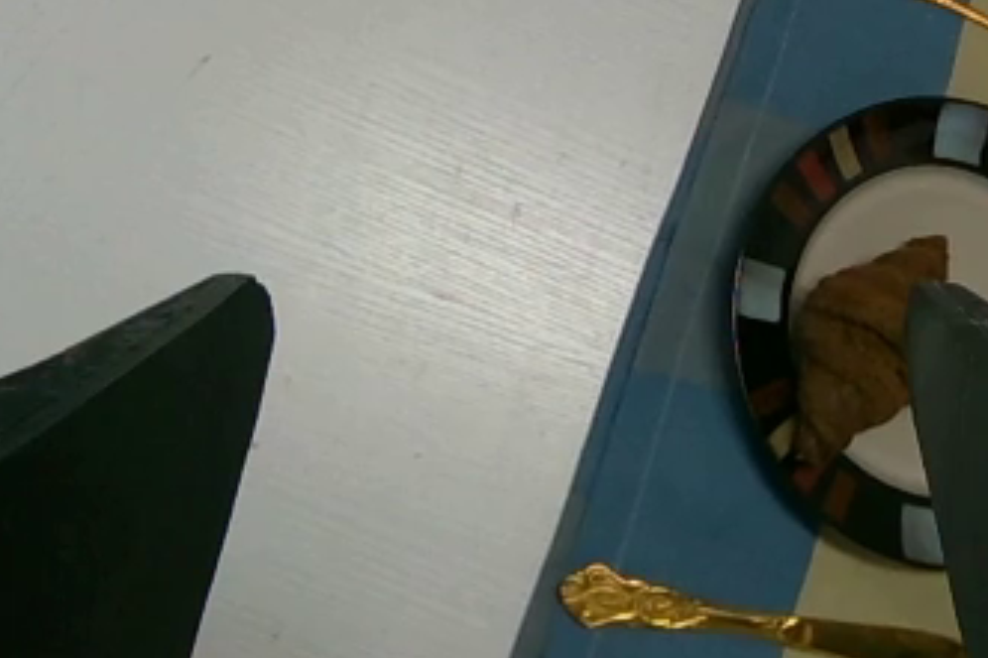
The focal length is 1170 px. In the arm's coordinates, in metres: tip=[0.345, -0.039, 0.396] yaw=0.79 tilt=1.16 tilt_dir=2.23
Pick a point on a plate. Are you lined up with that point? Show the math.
Plate: pixel (900, 171)
Spot straight below the gripper: (366, 424)
Offset right in the image: about 0.246 m
Offset up in the image: about 0.124 m
Image right, in the arm's axes = (cos(yaw), sin(yaw)) = (cos(0.79), sin(0.79)) = (0.704, 0.710)
Image up, in the arm's axes = (-sin(yaw), cos(yaw)) = (-0.710, 0.704)
Move = offset right * image right + offset up * image up = 0.246 * (0.704, 0.710) + 0.124 * (-0.710, 0.704) = (0.085, 0.262) m
Goal = tip + move = (0.345, -0.039) + (0.085, 0.262) = (0.430, 0.223) m
Distance to move = sqrt(0.085^2 + 0.262^2) = 0.275 m
Lined up (within 0.02 m)? 0.275 >= 0.02, so no
